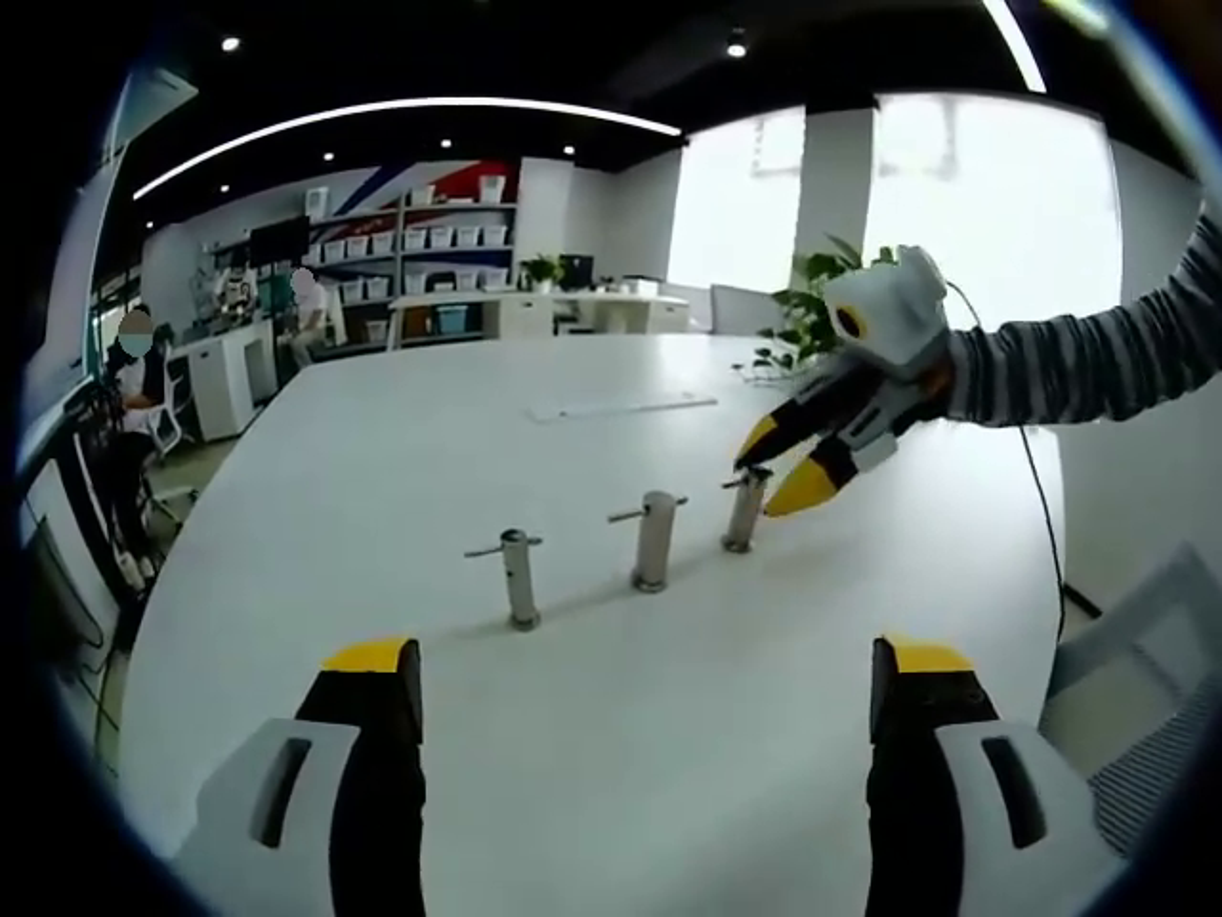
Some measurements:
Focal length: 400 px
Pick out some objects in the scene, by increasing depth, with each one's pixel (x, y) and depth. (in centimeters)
- white desk: [625, 711], 17.1 cm
- green potted plant: [806, 331], 78.7 cm
- white office chair: [736, 312], 168.4 cm
- white desk: [510, 314], 266.2 cm
- green potted plant: [543, 272], 305.8 cm
- white storage bin: [358, 245], 353.8 cm
- white storage bin: [350, 291], 371.5 cm
- white storage bin: [377, 287], 388.7 cm
- white storage bin: [440, 235], 395.8 cm
- white storage bin: [491, 188], 406.2 cm
- white storage bin: [493, 235], 434.1 cm
- white storage bin: [466, 279], 440.9 cm
- white storage bin: [491, 277], 454.1 cm

